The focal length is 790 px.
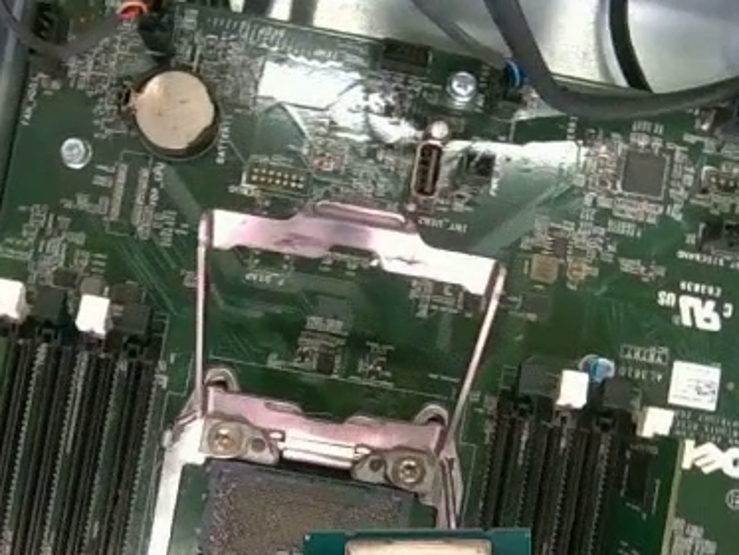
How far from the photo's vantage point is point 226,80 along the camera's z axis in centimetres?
20.9

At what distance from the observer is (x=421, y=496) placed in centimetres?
19.6

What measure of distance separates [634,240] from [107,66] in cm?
14.6

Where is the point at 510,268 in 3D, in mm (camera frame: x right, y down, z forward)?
(37, -2, 207)

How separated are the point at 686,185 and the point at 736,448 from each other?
7.1 cm

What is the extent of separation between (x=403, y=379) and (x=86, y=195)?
0.09m

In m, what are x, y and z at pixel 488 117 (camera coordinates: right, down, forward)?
(0.031, -0.042, 0.211)

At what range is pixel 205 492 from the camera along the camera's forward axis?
0.20 meters

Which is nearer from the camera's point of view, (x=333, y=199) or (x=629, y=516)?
(x=629, y=516)

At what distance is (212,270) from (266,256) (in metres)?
0.01

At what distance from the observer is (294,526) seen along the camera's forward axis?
0.19 m

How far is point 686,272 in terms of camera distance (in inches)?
8.20

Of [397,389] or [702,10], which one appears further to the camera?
[702,10]

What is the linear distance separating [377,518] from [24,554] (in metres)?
0.09

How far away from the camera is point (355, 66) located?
0.692ft

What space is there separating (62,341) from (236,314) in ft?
0.14

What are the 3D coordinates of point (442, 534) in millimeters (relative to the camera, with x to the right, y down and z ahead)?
(14, 50, 149)

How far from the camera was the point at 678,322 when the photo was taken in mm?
207

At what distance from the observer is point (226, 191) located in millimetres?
206

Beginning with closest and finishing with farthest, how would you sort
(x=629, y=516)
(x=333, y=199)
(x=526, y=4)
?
(x=629, y=516), (x=333, y=199), (x=526, y=4)

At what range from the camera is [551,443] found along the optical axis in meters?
0.20

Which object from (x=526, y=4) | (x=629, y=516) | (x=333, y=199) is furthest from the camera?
(x=526, y=4)
